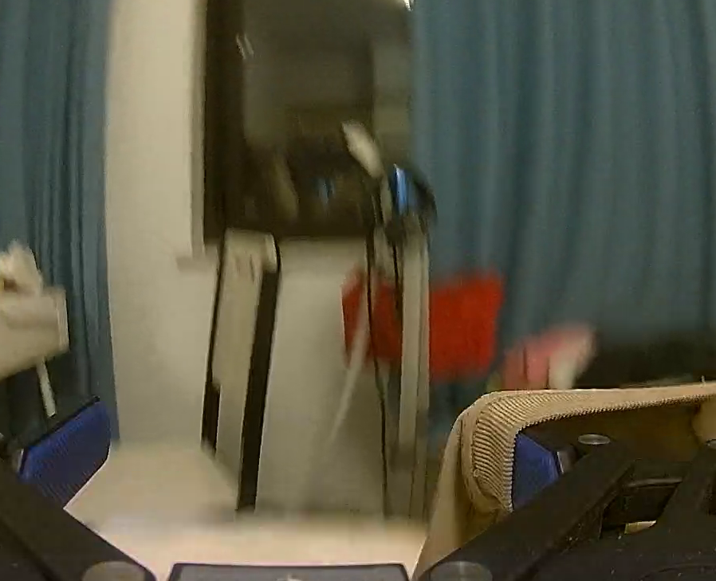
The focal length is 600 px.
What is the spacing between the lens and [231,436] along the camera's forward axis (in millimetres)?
1197

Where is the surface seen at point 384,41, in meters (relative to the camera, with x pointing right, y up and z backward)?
(0.090, 0.726, -1.629)

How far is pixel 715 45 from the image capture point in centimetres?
127.6

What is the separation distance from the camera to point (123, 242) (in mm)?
1664

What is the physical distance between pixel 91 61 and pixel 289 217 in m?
0.765

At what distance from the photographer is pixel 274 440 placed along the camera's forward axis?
1683 millimetres

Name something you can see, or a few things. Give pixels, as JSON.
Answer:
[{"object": "tan garment", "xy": [644, 400]}]

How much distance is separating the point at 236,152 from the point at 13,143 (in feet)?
2.336

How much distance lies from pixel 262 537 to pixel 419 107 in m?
1.112

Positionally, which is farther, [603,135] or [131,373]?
[131,373]

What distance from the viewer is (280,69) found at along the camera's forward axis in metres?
1.684

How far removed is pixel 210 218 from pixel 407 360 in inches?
34.76

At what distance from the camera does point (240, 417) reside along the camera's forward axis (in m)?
1.141

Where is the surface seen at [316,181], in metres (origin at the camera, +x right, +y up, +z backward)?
(-0.121, 0.318, -1.703)

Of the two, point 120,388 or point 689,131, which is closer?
point 689,131

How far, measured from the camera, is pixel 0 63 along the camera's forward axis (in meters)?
1.519

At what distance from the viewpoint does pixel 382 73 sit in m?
1.645
